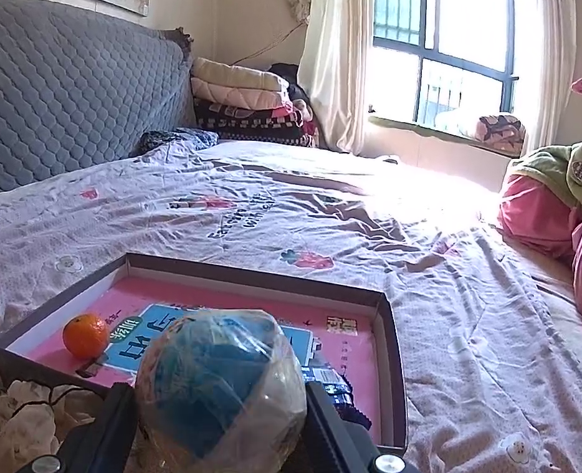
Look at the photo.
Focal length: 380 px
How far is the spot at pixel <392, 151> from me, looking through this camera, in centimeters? 283.3 centimeters
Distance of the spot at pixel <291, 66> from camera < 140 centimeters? No
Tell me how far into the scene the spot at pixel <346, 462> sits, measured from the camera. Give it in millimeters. 71 millimeters
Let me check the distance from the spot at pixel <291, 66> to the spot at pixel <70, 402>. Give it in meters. 2.850 meters
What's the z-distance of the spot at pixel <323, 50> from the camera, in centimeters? 249.8 centimeters
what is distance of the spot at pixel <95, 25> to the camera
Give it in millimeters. 1075 millimeters
